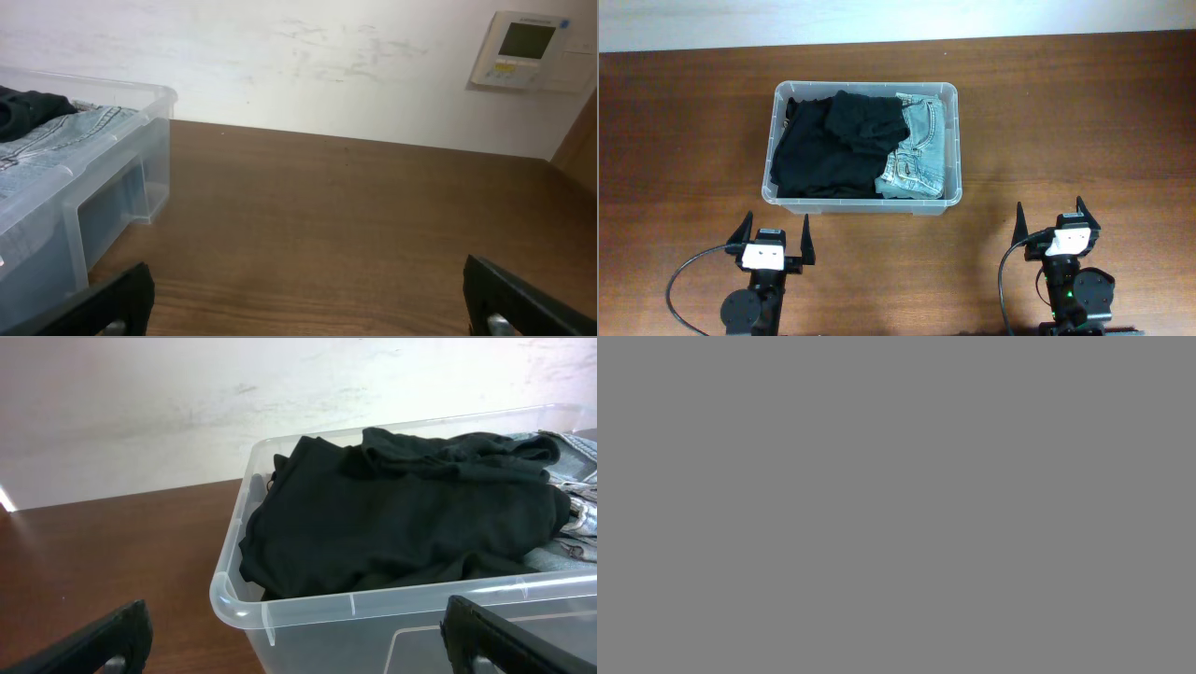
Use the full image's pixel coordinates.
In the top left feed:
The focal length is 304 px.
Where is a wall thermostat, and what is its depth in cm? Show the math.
Pixel: (527, 49)
Edges: (484, 45), (557, 56)
Apparent span = √((557 − 484)² + (56 − 45)²) = 74 px
Actual span ≈ 13.7 cm
Distance from the camera = focal length × actual span / apparent span = 304 × 13.7 / 74 = 56.3 cm
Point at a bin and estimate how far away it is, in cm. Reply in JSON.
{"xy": [141, 168], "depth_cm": 30.3}
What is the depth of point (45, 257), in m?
0.21
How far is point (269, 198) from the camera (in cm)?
41.7
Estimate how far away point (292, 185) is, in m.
0.45
